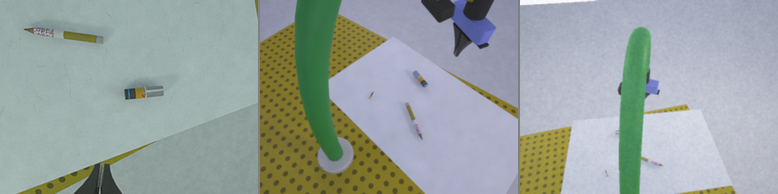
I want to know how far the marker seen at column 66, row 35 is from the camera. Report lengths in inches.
10.8in
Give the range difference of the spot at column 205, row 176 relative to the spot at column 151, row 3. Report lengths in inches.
47.5in
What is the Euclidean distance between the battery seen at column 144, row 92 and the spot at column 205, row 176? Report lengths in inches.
58.9in
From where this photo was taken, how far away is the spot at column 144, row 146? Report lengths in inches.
13.3in
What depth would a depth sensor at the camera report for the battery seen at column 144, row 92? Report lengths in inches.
11.7in
